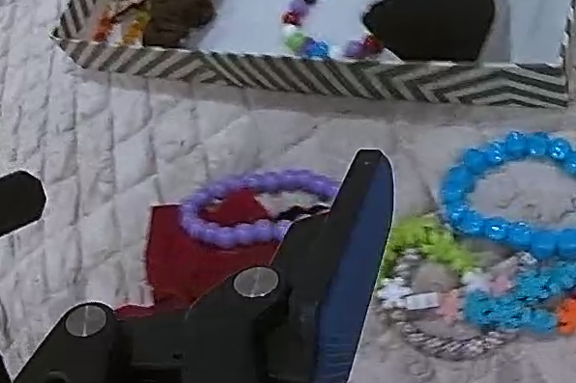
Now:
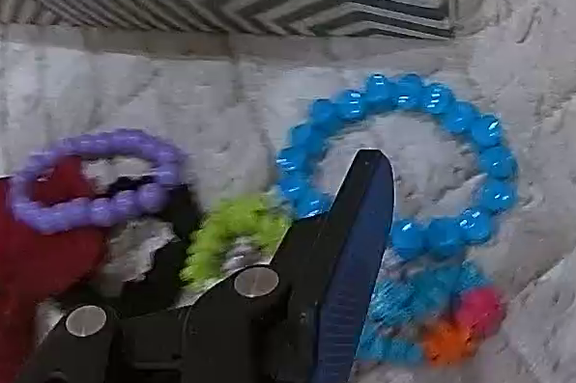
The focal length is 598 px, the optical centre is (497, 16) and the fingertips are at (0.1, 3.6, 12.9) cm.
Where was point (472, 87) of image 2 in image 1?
out of view
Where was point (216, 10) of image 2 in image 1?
[386, 80]
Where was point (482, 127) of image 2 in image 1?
out of view
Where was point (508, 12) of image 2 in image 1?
out of view
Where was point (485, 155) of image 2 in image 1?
out of view
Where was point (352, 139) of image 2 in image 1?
[493, 178]
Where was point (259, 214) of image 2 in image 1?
[428, 230]
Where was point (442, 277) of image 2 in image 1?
[569, 269]
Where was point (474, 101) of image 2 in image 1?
out of view
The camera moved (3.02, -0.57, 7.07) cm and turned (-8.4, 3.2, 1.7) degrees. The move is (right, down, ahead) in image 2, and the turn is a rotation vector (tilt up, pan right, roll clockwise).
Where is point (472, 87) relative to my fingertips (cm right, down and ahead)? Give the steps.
Match in image 1: out of view, so can't triangulate
Estimated depth ≈ 17.6 cm
Right of the camera = (x - centre x) × depth / focal length = (472 - 497) × 17.6 / 598 = -0.7 cm
Down from the camera = (y - centre y) × depth / focal length = (87 - 16) × 17.6 / 598 = 2.1 cm
Offset = (right, down, depth) - fingertips = (-0.7, 2.1, 17.6) - (0.1, 3.6, 12.9) = (-0.8, -1.5, 4.7) cm
Between the fingers? no
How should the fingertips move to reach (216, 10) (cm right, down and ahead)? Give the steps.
Match in image 1: (386, 80)
Lens distortion: too large to triangulate
Estimated depth ≈ 17.9 cm
Right of the camera ≈ -9.1 cm
Down from the camera ≈ -0.2 cm
Offset = (right, down, depth) - fingertips = (-9.1, -0.2, 17.9) - (0.1, 3.6, 12.9) = (-9.2, -3.8, 5.0) cm
Between the fingers? no
